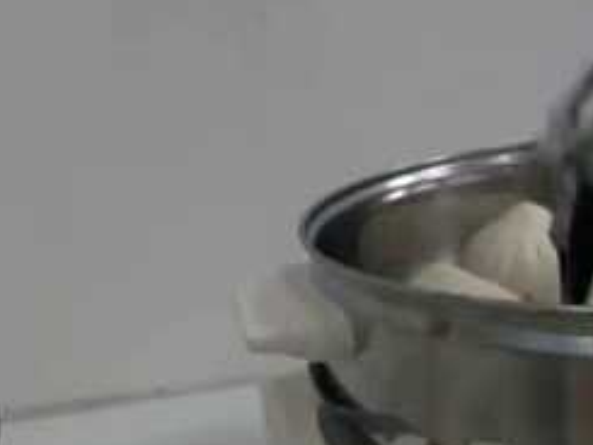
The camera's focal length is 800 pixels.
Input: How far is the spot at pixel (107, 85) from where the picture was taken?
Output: 65.8 cm.
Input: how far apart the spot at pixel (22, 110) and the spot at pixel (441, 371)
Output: 46.7 cm.
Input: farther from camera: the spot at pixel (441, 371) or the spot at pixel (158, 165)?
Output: The spot at pixel (158, 165).
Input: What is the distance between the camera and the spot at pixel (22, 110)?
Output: 64.5 cm.
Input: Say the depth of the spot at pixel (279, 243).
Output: 72.6 cm.
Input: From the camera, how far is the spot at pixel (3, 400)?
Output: 70.1 cm.
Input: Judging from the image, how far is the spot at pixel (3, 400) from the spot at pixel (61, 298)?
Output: 11.5 cm.
